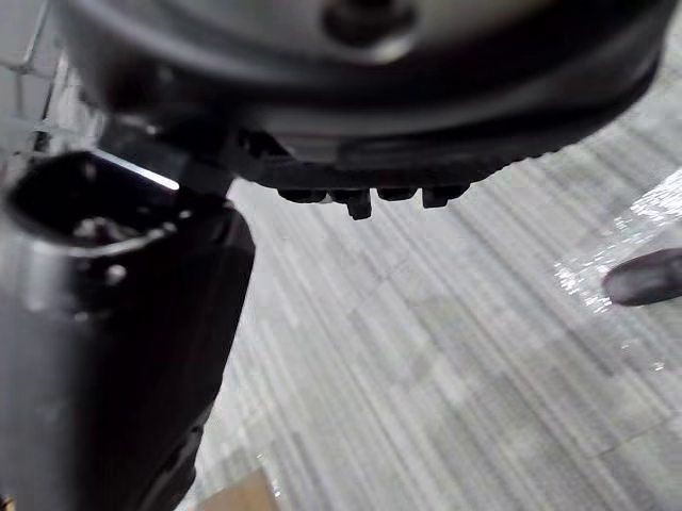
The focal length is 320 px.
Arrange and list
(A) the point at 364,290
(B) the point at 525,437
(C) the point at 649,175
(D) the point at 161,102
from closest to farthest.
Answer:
(D) the point at 161,102, (C) the point at 649,175, (B) the point at 525,437, (A) the point at 364,290

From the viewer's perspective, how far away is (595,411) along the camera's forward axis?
545 mm

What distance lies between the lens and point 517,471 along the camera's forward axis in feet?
2.045

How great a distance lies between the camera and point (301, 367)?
37.96 inches

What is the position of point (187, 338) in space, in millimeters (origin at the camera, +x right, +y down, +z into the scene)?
(-30, 13, 60)

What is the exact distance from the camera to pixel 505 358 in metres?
0.626

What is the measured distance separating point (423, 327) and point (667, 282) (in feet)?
1.351

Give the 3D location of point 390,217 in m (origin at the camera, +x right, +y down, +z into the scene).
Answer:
(0.103, -0.113, 0.764)

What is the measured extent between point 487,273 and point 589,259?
0.539ft

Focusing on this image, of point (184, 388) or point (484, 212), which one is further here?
point (484, 212)

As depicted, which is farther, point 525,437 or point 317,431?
point 317,431

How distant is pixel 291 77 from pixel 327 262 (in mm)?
841

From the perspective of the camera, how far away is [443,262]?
69.0cm

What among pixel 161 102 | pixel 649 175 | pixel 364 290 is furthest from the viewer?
pixel 364 290

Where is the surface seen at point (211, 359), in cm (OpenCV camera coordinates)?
(-2.8, 1.9, 6.7)

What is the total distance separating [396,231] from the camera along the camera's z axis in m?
0.755

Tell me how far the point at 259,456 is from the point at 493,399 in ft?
2.639

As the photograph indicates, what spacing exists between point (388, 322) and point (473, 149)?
0.743 m

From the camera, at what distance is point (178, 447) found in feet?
0.223

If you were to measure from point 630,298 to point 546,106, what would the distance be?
23.14 inches

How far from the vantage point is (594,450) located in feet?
1.798

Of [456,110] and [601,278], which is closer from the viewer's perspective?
[456,110]

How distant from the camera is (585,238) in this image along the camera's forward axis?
1.773 feet
